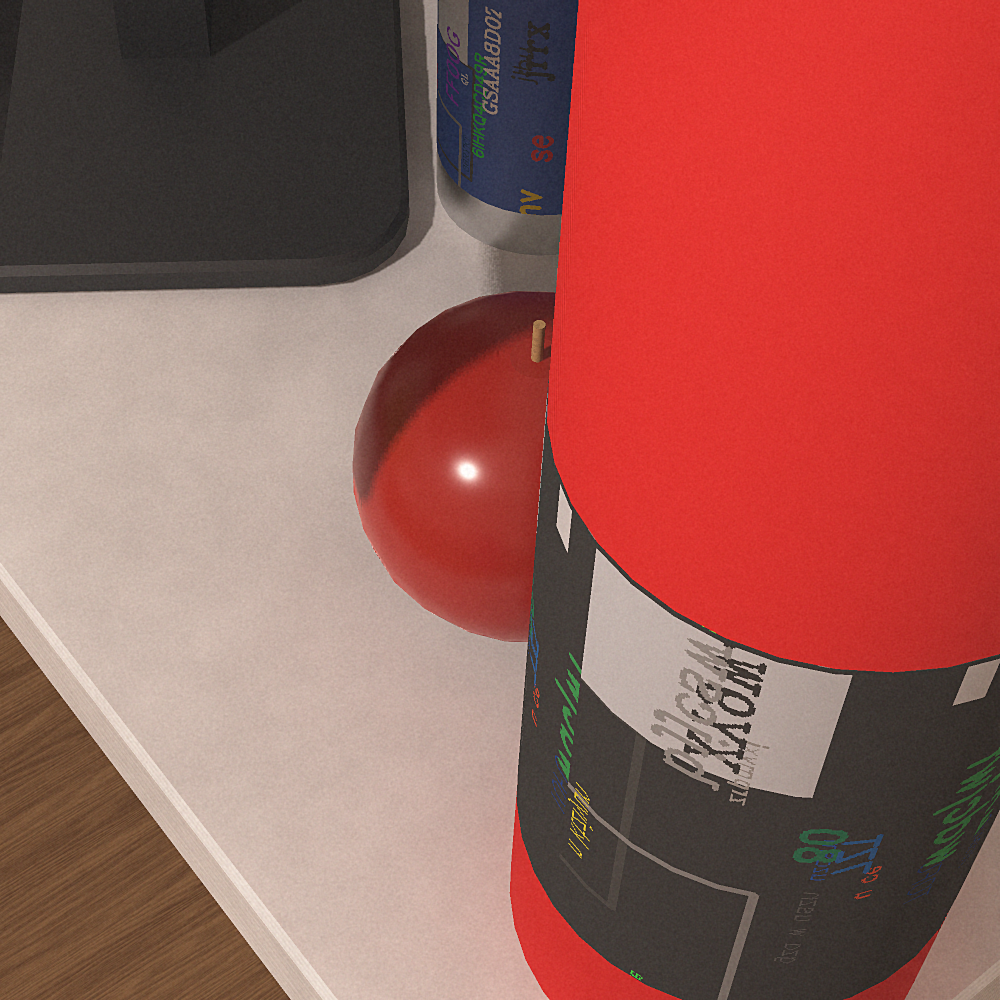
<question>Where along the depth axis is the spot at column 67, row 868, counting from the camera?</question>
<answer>Approx. 1116 millimetres.</answer>
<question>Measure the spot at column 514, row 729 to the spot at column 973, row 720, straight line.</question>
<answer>Approx. 169 millimetres.</answer>
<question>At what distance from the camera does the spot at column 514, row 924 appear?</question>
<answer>Approx. 400 millimetres.</answer>
